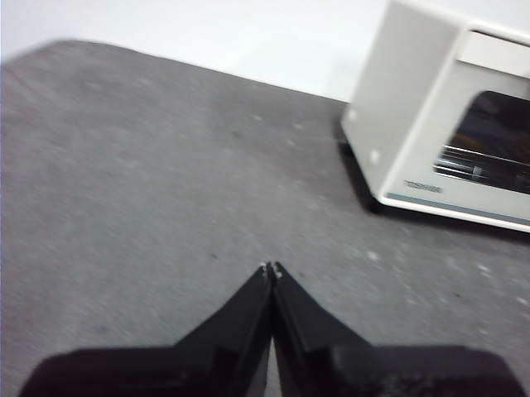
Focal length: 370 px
| axial distance tip to the oven near (447, 116) (cm) | 23.9 |
| the oven near (447, 116) lateral displacement relative to the gripper (cm) | 15.7 right |
| Image vertical correction to aim the gripper at the oven near (447, 116) | up |
